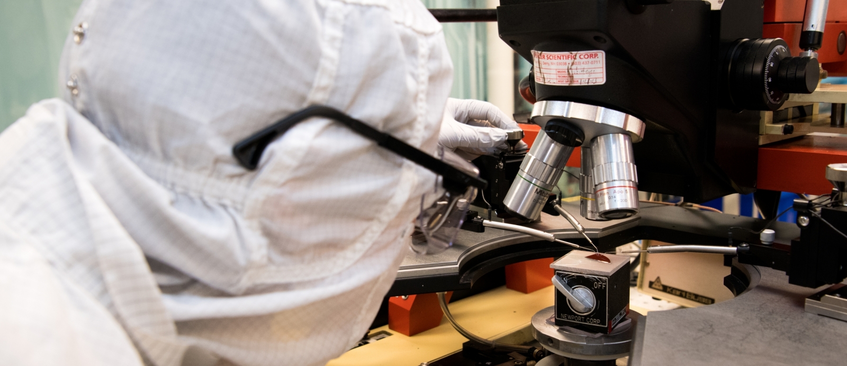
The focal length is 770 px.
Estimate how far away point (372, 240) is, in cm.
37.4
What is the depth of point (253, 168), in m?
0.340
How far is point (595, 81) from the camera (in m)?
0.498
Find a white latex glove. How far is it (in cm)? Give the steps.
Pixel: (475, 128)
Endpoints: (441, 122), (526, 145)
Size in the image = sqrt((526 - 441)**2 + (145 - 122)**2) = 88 px
Actual size ~ 7.7 cm
Distance from the camera = focal length * actual size / size in the image = 770 * 7.7 / 88 = 67.4 cm
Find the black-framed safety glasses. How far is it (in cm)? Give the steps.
Pixel: (433, 202)
Endpoints: (270, 125), (468, 204)
Size in the image = sqrt((468 - 270)**2 + (204 - 125)**2) = 213 px
Actual size ~ 10.7 cm
Distance from the camera = focal length * actual size / size in the image = 770 * 10.7 / 213 = 38.7 cm
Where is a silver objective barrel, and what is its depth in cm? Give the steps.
Pixel: (537, 177)
Endpoints: (517, 216), (556, 141)
Size in the image = sqrt((556 - 517)**2 + (216 - 141)**2) = 85 px
Actual size ~ 5.8 cm
Distance from the camera = focal length * actual size / size in the image = 770 * 5.8 / 85 = 52.5 cm
